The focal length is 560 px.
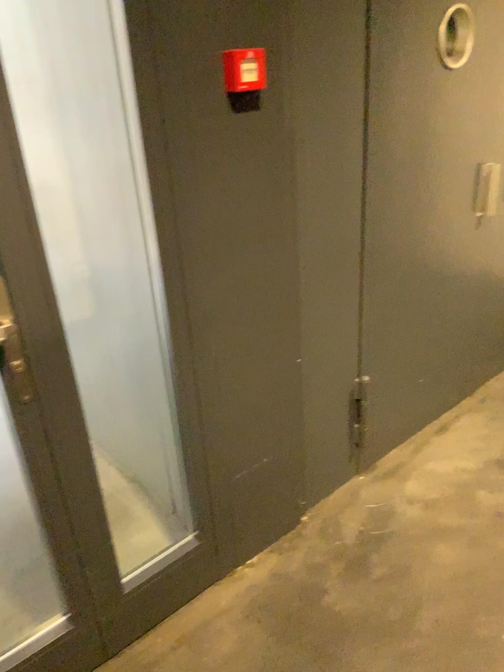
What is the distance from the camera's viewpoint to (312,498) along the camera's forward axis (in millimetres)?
2084

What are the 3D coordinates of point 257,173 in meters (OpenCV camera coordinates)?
(0.02, -0.41, 1.46)

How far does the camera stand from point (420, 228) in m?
2.09

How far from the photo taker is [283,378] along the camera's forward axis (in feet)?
5.85

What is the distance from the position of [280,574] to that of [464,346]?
1.43 metres

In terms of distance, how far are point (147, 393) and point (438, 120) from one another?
1.40 metres

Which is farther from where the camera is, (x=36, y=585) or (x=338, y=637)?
(x=36, y=585)

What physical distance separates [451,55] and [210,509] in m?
1.72

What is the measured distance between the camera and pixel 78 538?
1.40 meters

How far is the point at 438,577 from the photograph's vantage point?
1.77 metres

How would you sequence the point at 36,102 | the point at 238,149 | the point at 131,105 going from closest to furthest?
1. the point at 131,105
2. the point at 238,149
3. the point at 36,102

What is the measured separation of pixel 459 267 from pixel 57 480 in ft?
5.99

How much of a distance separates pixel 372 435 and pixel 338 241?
0.89m

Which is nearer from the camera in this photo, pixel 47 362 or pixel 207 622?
pixel 47 362

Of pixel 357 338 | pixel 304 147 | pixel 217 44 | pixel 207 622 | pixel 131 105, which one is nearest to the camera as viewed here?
pixel 131 105

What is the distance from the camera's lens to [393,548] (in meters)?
1.89

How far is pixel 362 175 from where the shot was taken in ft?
5.84

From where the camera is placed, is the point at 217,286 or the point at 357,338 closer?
the point at 217,286

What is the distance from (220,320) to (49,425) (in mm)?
510

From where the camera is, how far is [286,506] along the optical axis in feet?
6.50

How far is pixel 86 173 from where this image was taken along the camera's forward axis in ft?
5.48

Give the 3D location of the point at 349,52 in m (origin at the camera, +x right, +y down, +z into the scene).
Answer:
(0.28, -0.78, 1.58)

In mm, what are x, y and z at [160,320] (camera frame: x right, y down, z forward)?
(-228, -21, 1400)
